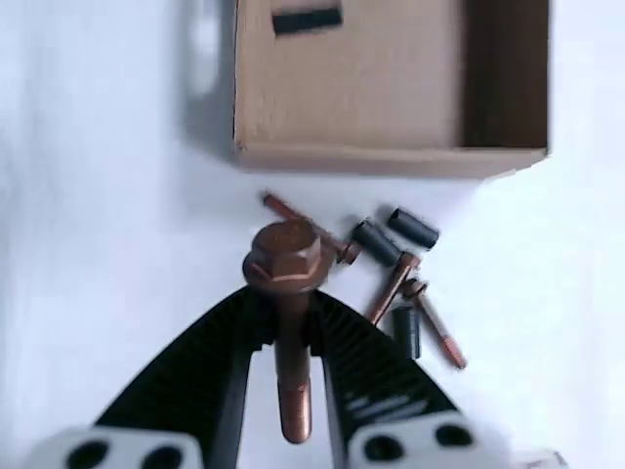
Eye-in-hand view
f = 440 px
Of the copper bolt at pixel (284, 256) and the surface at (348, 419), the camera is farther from the copper bolt at pixel (284, 256).
